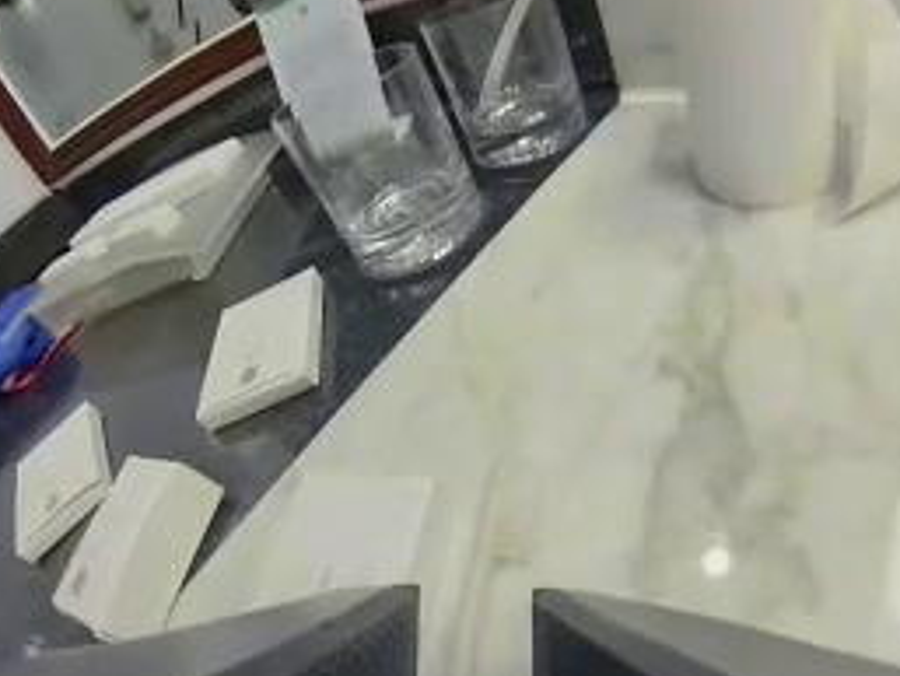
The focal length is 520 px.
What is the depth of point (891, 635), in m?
0.09
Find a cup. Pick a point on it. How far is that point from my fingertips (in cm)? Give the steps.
Where the fingertips would meet: pixel (450, 564), depth ≈ 10.7 cm
Cup: pixel (400, 197), depth ≈ 24.7 cm
Forward = object depth - fingertip depth = 24.7 - 10.7 = 14.0 cm
Right of the fingertips ≈ -3.2 cm
Down from the fingertips ≈ -11.0 cm
Straight-line distance = sqrt(forward^2 + right^2 + down^2) = sqrt(14.0^2 + (-3.2)^2 + (-11.0)^2) = 18.1 cm
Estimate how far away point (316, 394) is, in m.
0.22
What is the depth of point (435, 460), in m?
0.18
